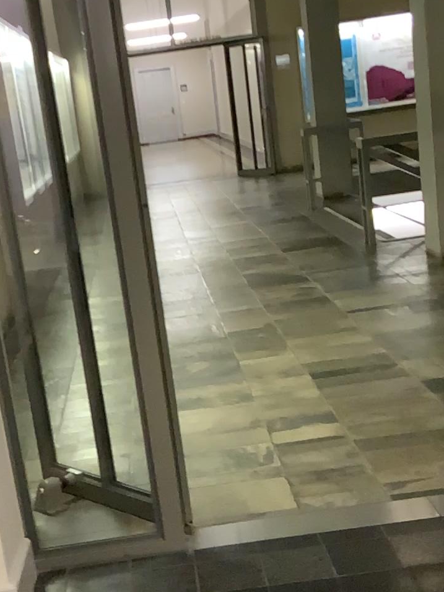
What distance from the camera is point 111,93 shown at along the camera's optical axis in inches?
112

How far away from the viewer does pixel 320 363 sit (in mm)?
4960

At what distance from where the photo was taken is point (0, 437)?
2.77 m

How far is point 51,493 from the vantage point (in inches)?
142

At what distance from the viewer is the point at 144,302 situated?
9.94 ft

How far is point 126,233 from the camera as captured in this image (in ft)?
9.56

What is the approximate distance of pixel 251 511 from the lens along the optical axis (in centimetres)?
335

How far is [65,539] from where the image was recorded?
3.27 m

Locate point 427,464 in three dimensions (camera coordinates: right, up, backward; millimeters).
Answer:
(739, -609, -3566)

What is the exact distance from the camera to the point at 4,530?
2.76 metres
